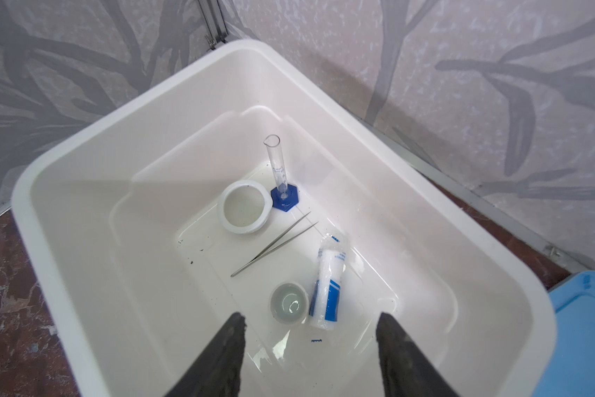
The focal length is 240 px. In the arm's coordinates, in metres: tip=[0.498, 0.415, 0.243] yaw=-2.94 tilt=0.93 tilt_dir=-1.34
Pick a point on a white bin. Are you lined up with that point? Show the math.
White bin: pixel (89, 195)
Where the gripper would land if it went straight down: (311, 318)
Offset right in the image ≈ -0.199 m
Offset up in the image ≈ 0.095 m
Image right, in the arm's axes = (cos(yaw), sin(yaw)) = (cos(-2.94), sin(-2.94)) = (-0.980, -0.200)
Image up, in the arm's axes = (-sin(yaw), cos(yaw)) = (0.200, -0.980)
Move = offset right * image right + offset up * image up = -0.199 * (-0.980, -0.200) + 0.095 * (0.200, -0.980) = (0.214, -0.053) m
Goal = tip + move = (0.498, 0.415) + (0.214, -0.053) = (0.712, 0.362) m
Length of the move = sqrt(0.214^2 + (-0.053)^2) = 0.220 m
Lined up (within 0.02 m)? 0.220 >= 0.02, so no
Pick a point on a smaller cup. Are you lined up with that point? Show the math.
Smaller cup: pixel (289, 302)
Where the gripper would land if it went straight down: (311, 318)
Offset right in the image ≈ -0.028 m
Offset up in the image ≈ 0.017 m
Image right, in the arm's axes = (cos(yaw), sin(yaw)) = (cos(-2.94), sin(-2.94)) = (-0.980, -0.200)
Image up, in the arm's axes = (-sin(yaw), cos(yaw)) = (0.200, -0.980)
Move = offset right * image right + offset up * image up = -0.028 * (-0.980, -0.200) + 0.017 * (0.200, -0.980) = (0.031, -0.011) m
Goal = tip + move = (0.498, 0.415) + (0.031, -0.011) = (0.529, 0.404) m
Length of the move = sqrt(0.031^2 + (-0.011)^2) = 0.033 m
Lined up (within 0.02 m)? 0.033 >= 0.02, so no
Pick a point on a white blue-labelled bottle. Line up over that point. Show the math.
White blue-labelled bottle: pixel (329, 286)
Where the gripper would land if it went straight down: (311, 318)
Offset right in the image ≈ 0.022 m
Offset up in the image ≈ 0.031 m
Image right, in the arm's axes = (cos(yaw), sin(yaw)) = (cos(-2.94), sin(-2.94)) = (-0.980, -0.200)
Image up, in the arm's axes = (-sin(yaw), cos(yaw)) = (0.200, -0.980)
Move = offset right * image right + offset up * image up = 0.022 * (-0.980, -0.200) + 0.031 * (0.200, -0.980) = (-0.015, -0.035) m
Goal = tip + move = (0.498, 0.415) + (-0.015, -0.035) = (0.483, 0.380) m
Length of the move = sqrt((-0.015)^2 + (-0.035)^2) = 0.038 m
Lined up already (within 0.02 m)? 0.038 >= 0.02, so no
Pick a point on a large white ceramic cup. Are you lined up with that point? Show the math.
Large white ceramic cup: pixel (243, 206)
Where the gripper would land if it went straight down: (311, 318)
Offset right in the image ≈ -0.092 m
Offset up in the image ≈ 0.128 m
Image right, in the arm's axes = (cos(yaw), sin(yaw)) = (cos(-2.94), sin(-2.94)) = (-0.980, -0.200)
Image up, in the arm's axes = (-sin(yaw), cos(yaw)) = (0.200, -0.980)
Move = offset right * image right + offset up * image up = -0.092 * (-0.980, -0.200) + 0.128 * (0.200, -0.980) = (0.116, -0.107) m
Goal = tip + move = (0.498, 0.415) + (0.116, -0.107) = (0.614, 0.308) m
Length of the move = sqrt(0.116^2 + (-0.107)^2) = 0.158 m
Lined up (within 0.02 m)? 0.158 >= 0.02, so no
